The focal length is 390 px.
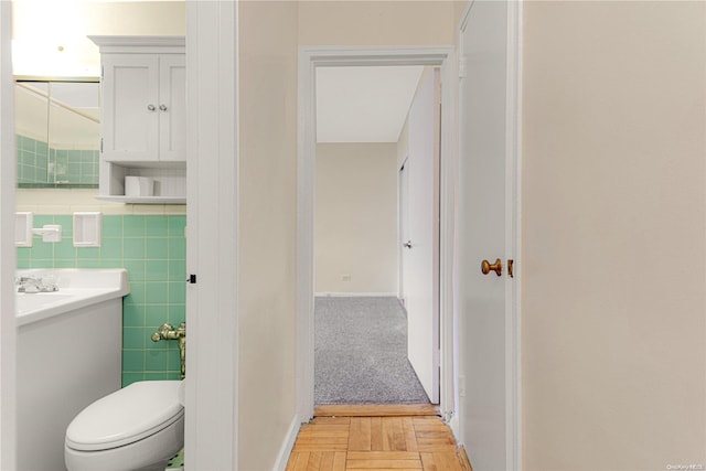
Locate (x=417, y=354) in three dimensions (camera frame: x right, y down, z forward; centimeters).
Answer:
(44, 82, 266)

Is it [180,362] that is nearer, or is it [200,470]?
[200,470]

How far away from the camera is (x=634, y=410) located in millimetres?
676

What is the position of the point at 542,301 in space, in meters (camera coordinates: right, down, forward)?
(0.50, 0.18, 1.03)

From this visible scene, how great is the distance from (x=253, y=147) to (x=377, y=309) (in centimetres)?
421

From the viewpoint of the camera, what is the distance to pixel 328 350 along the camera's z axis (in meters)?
3.35

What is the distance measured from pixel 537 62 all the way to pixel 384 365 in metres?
2.41

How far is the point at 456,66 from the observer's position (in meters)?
2.04

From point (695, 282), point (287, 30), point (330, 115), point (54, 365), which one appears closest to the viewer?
point (695, 282)

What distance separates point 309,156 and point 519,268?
133 centimetres

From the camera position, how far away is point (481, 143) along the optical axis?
1512mm

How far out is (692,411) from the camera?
0.56 meters

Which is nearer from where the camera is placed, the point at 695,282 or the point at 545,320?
the point at 695,282

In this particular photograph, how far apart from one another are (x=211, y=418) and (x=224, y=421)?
0.04m

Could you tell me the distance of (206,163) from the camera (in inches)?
42.6

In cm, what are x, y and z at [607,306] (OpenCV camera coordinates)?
(49, 14, 75)

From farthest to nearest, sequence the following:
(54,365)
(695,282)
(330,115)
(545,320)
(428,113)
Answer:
(330,115) → (428,113) → (54,365) → (545,320) → (695,282)

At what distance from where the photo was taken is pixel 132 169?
2.03 metres

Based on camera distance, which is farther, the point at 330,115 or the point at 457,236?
the point at 330,115

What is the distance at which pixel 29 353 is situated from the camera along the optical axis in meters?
1.42

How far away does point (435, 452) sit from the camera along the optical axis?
1830 millimetres

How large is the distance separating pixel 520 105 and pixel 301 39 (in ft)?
4.64

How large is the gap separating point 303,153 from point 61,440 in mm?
1660
